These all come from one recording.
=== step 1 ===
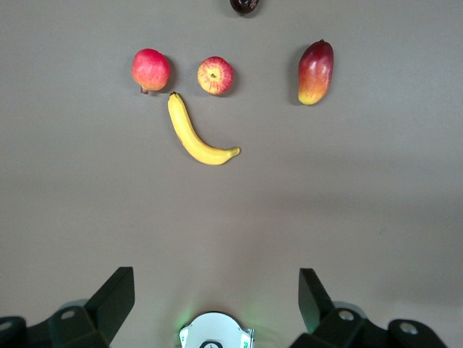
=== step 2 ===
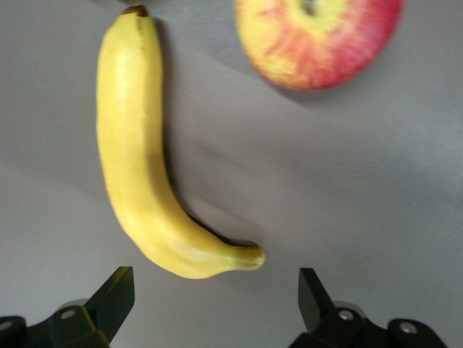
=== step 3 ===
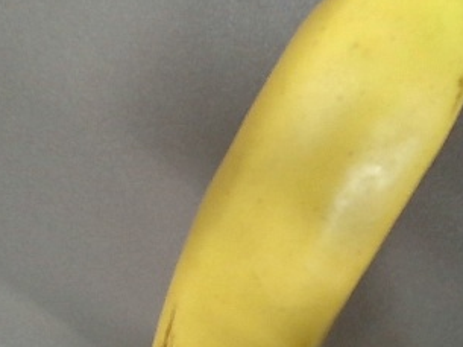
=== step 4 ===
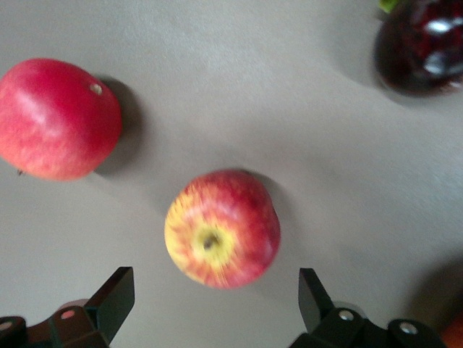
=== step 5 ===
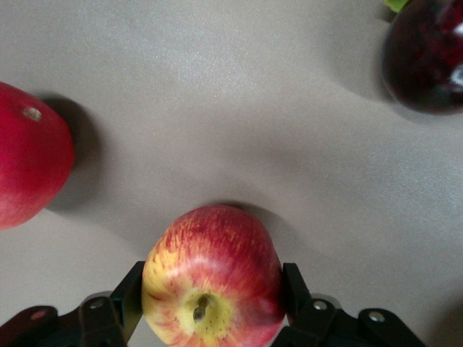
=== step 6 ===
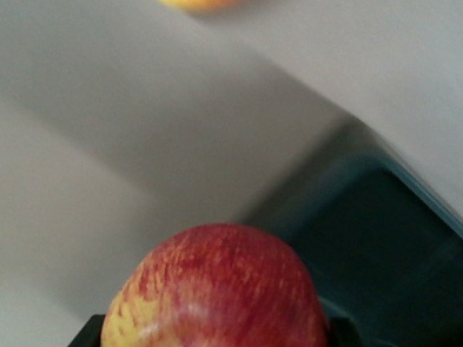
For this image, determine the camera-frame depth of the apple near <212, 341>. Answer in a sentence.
The distance from the camera to the apple near <212, 341> comes out to 11.8 cm.
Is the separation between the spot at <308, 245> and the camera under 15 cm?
No.
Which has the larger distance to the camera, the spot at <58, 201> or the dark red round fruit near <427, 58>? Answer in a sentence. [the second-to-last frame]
From the camera's viewpoint, the farther of the spot at <58, 201> and the dark red round fruit near <427, 58> is the spot at <58, 201>.
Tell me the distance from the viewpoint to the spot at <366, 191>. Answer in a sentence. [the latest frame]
Relative to the camera, the spot at <366, 191> sits at a depth of 28.4 cm.
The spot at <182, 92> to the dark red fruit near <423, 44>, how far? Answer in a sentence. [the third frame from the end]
The actual distance between the spot at <182, 92> and the dark red fruit near <423, 44> is close to 14.9 cm.
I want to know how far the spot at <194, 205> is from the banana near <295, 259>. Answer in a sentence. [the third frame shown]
From the spot at <194, 205> to the banana near <295, 259> it is 7.3 cm.
